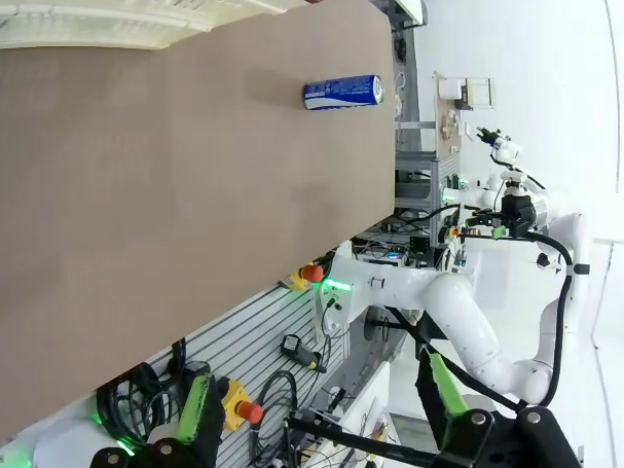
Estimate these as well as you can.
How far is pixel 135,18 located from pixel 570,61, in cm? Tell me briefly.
The segment joining pixel 135,18 and pixel 570,61 has a length of 411.7cm.
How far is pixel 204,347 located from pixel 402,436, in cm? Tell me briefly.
The segment joining pixel 204,347 and pixel 402,436 has a length of 79.5cm.
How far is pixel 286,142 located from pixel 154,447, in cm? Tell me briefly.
The segment joining pixel 286,142 and pixel 154,447 has a length of 53.7cm.
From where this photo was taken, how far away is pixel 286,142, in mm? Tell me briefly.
The depth of pixel 286,142 is 584mm.
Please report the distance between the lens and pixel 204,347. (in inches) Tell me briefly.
Pixel 204,347 is at a depth of 26.0in.
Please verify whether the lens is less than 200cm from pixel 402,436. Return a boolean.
true
